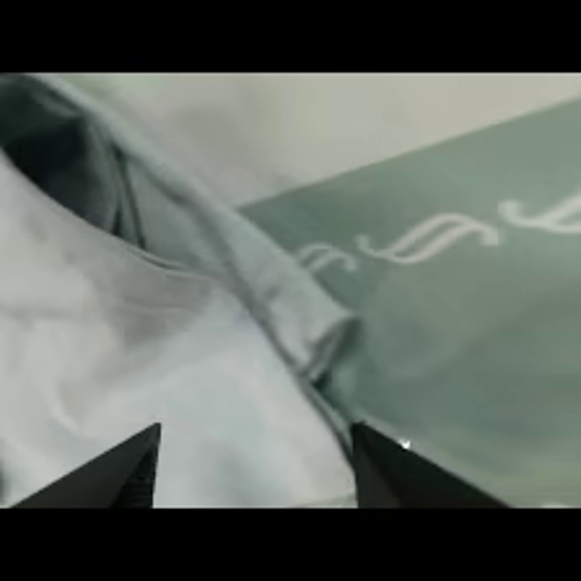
[request] camera to pixel (507, 286) distance pls
[reply] approximately 0.134 m
[request] how far apart pixel (507, 286) and pixel (361, 182)
[reply] approximately 0.041 m
[request] How far off is pixel (579, 229) from pixel (398, 494)?
[reply] approximately 0.077 m
[request] Quick sanity check: pixel (579, 229) more than 0.3 m out from the camera?
[reply] no
[request] If I'm looking through this camera, how far away is pixel (175, 92)?
[reply] approximately 0.157 m
[request] the camera and pixel (359, 421) more than 0.084 m apart?
[reply] yes
[request] how far away is pixel (361, 182) from the camera in this shot
[reply] approximately 0.142 m
[request] distance camera pixel (234, 130)
[reply] approximately 0.152 m
